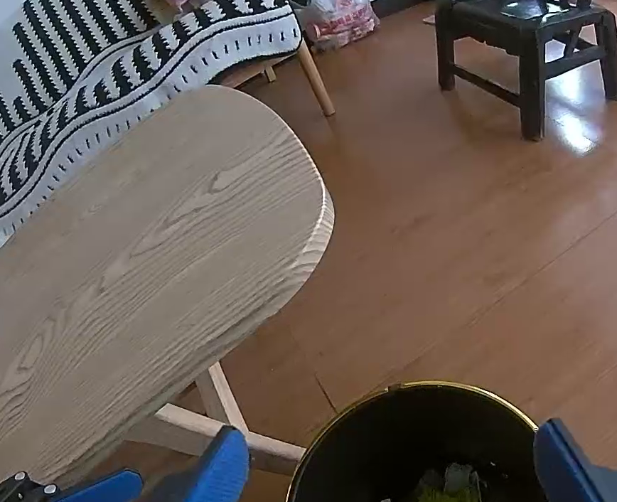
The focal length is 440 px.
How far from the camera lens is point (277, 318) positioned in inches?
33.67

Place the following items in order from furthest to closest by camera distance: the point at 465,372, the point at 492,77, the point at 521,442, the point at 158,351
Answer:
the point at 492,77 > the point at 465,372 > the point at 521,442 > the point at 158,351

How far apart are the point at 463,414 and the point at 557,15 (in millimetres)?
895

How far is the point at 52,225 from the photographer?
534mm

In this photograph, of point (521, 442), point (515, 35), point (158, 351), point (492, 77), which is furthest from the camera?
point (492, 77)

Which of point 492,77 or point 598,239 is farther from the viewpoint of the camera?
point 492,77

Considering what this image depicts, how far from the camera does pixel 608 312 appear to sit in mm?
573

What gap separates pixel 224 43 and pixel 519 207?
0.819 meters

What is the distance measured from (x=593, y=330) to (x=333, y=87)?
1221 millimetres

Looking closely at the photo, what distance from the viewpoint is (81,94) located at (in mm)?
1039

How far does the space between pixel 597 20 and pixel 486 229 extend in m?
0.611

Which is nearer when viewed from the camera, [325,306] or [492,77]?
[325,306]

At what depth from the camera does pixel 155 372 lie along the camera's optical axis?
9.98 inches

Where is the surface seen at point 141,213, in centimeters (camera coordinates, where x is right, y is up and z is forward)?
(-16.5, 4.0, 40.7)

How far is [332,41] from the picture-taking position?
174.0 cm

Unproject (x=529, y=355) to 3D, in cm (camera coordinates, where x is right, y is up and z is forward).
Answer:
(33.5, -15.6, 58.9)

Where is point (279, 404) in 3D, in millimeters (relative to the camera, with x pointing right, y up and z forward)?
(-57, -262, 723)

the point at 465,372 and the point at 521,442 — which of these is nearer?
the point at 521,442

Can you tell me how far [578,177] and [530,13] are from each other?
42.1cm

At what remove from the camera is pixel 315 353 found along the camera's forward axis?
0.763 m

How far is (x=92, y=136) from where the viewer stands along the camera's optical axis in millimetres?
1015

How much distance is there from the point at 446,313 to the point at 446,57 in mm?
806

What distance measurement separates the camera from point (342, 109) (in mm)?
1343
